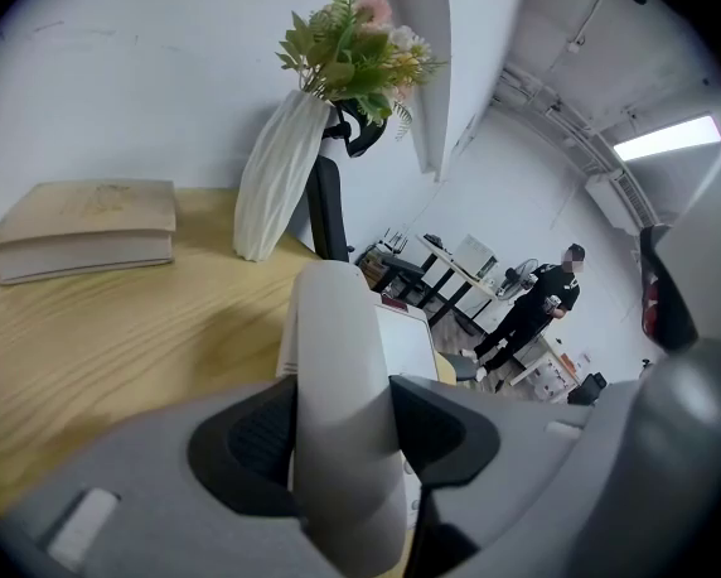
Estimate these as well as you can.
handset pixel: x=339, y=342
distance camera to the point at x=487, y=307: 299.4cm
